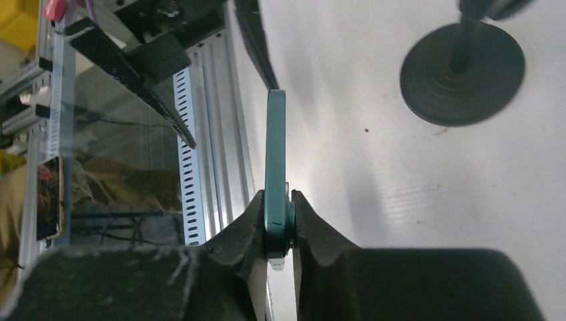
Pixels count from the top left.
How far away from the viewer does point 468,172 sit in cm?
28.6 centimetres.

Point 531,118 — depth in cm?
27.2 centimetres.

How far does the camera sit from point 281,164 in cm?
11.4 centimetres.

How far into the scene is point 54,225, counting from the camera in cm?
55.4 centimetres.

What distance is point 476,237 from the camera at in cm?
27.3 centimetres.

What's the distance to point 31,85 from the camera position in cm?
70.6 centimetres.

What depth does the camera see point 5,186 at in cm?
74.8 centimetres.

